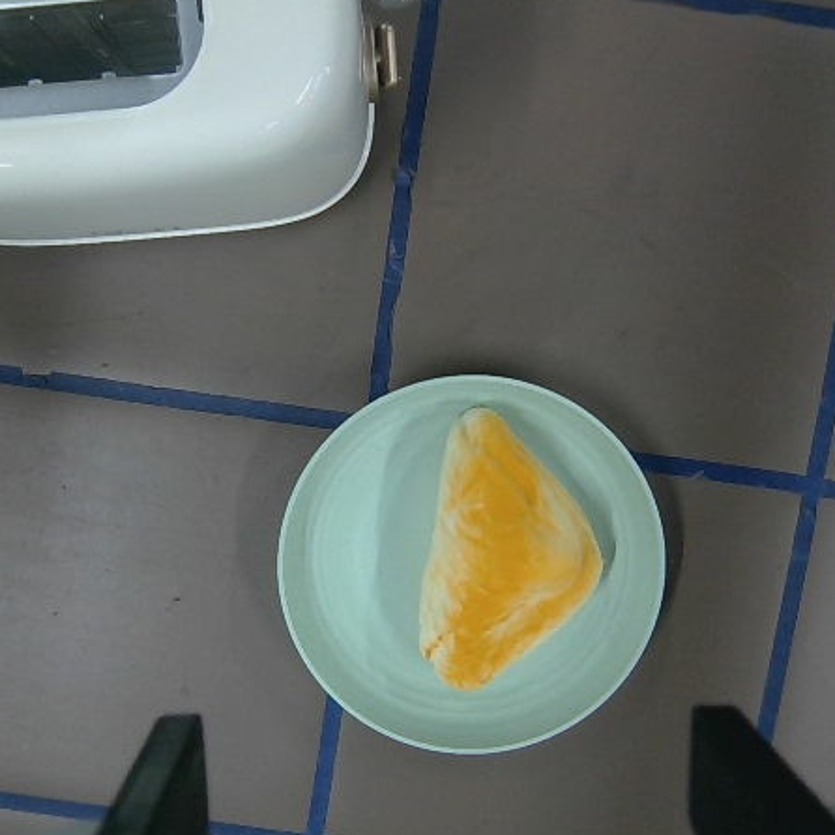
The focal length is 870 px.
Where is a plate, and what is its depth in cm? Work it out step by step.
Location: (356, 534)
Edges: (279, 564), (663, 564)
Apparent size = 663 - 279 = 384 px
Physical size ≈ 20.1 cm
Distance from the camera = focal length × physical size / apparent size = 870 × 20.1 / 384 = 45.5 cm
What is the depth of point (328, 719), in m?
0.481
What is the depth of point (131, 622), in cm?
47.6
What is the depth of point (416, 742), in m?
0.460
